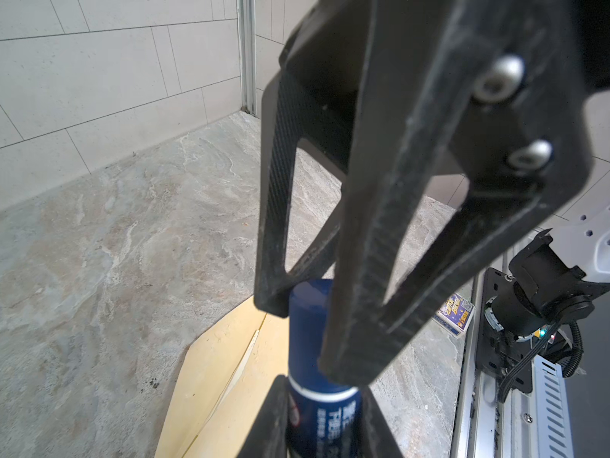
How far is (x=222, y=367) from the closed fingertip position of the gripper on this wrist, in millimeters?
262

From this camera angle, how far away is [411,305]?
6.5cm

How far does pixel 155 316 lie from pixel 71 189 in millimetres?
319

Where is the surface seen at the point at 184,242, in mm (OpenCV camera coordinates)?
(-200, 23, 435)

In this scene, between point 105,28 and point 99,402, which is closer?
point 99,402

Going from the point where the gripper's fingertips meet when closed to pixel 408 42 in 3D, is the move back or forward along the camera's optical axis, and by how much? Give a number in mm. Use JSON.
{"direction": "back", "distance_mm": 46}

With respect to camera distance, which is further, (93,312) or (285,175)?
(93,312)

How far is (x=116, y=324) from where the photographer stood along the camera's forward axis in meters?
0.334

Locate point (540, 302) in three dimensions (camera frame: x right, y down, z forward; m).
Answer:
(0.301, 0.087, 0.309)

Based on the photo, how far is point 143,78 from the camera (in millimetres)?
568

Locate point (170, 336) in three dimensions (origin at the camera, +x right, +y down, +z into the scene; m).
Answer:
(-0.173, 0.130, 0.332)

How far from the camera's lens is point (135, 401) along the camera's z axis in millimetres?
280

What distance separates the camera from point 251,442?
2.38 inches

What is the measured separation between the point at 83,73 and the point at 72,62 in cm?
1.9

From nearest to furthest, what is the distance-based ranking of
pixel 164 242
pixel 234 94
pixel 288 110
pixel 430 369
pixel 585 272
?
pixel 288 110 → pixel 585 272 → pixel 430 369 → pixel 164 242 → pixel 234 94

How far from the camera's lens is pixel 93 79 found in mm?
498

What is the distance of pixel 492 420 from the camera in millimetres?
302

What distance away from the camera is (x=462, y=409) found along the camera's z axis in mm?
307

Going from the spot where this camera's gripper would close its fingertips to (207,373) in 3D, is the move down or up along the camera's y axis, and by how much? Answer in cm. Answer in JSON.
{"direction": "down", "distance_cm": 10.4}

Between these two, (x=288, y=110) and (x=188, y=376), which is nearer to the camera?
(x=288, y=110)

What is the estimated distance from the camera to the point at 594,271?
0.263 meters

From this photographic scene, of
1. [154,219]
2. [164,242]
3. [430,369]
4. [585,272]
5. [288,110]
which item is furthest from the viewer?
[154,219]

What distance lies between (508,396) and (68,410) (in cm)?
52.8

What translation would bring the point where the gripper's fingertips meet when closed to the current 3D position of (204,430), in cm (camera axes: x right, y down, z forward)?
(-10.9, 14.5, 17.5)

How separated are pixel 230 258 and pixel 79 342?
0.668ft

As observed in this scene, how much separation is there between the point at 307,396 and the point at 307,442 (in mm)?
16
